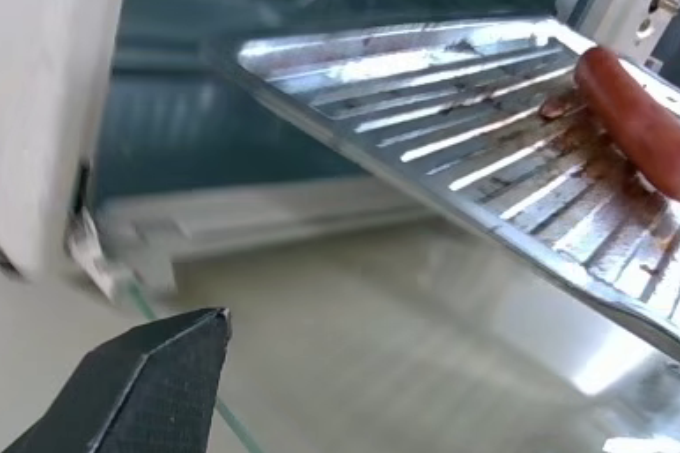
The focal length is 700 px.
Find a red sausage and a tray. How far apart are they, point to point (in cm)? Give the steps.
Red sausage: at (647, 131), depth ≈ 25.5 cm
Tray: at (430, 104), depth ≈ 24.5 cm
Gap across the image ≈ 8.0 cm
Depth gap = 25.5 - 24.5 = 1.0 cm
Distance = √(gap across the image² + depth gap²) = √(8.0² + 1.0²) = 8.1 cm
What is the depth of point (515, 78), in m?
0.296
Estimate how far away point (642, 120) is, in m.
0.257
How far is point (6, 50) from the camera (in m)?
0.190
